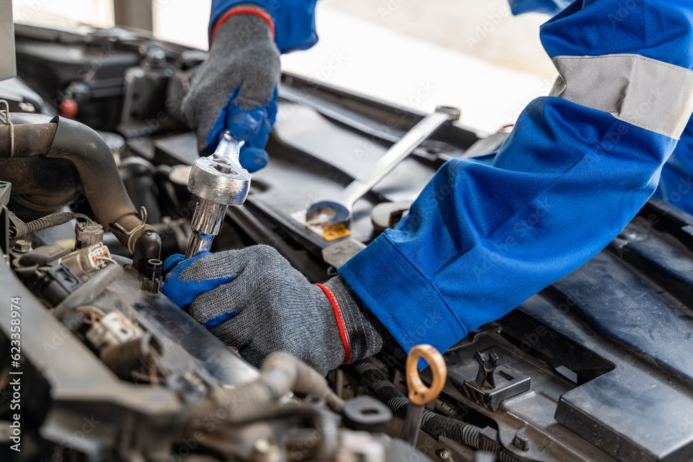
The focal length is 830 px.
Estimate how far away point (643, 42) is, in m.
0.680
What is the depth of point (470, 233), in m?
0.686
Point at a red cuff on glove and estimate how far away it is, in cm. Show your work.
Location: (339, 321)
Edges: (326, 285), (351, 359)
Size in the image = √((351 − 326)² + (359 − 285)²) = 78 px
Real size ≈ 6.7 cm
Depth = focal length × real size ÷ size in the image = 830 × 6.7 ÷ 78 = 71.3 cm
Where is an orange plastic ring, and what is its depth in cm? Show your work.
Location: (416, 379)
Edges: (423, 405), (427, 345)
Size in the image = √((427 − 423)² + (405 − 345)²) = 60 px
Real size ≈ 3.9 cm
Depth = focal length × real size ÷ size in the image = 830 × 3.9 ÷ 60 = 54.0 cm
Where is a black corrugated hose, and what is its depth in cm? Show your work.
Location: (41, 223)
Edges: (10, 231), (83, 215)
Size in the image = √((83 − 10)² + (231 − 215)²) = 75 px
Real size ≈ 6.1 cm
Depth = focal length × real size ÷ size in the image = 830 × 6.1 ÷ 75 = 67.5 cm
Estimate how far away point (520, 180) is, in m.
0.694
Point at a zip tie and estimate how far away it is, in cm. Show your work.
Location: (134, 229)
Edges: (127, 249), (145, 208)
Size in the image = √((145 − 127)² + (249 − 208)²) = 45 px
Real size ≈ 3.9 cm
Depth = focal length × real size ÷ size in the image = 830 × 3.9 ÷ 45 = 71.9 cm
